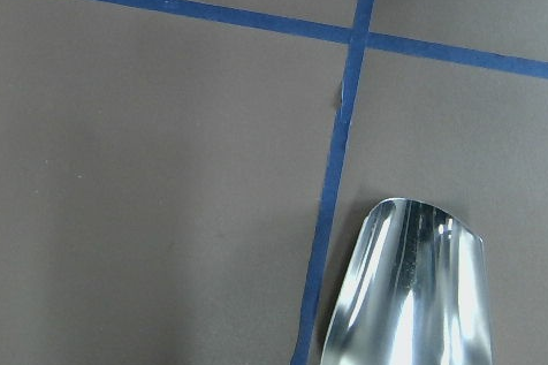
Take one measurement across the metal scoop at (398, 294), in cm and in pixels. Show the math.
Physical size ≈ 8.7 cm
Edges: (340, 294), (487, 294)
Size in pixels = 487 - 340 = 147 px
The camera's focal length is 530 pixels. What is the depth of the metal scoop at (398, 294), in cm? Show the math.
Distance from the camera = focal length × physical size / size in pixels = 530 × 8.7 / 147 = 31.4 cm
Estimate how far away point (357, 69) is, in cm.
33.4
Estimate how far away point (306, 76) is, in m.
0.335
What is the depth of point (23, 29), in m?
0.341
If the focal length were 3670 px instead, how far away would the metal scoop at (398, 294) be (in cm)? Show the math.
Distance from the camera = focal length × physical size / size in pixels = 3670 × 8.7 / 147 = 217.2 cm
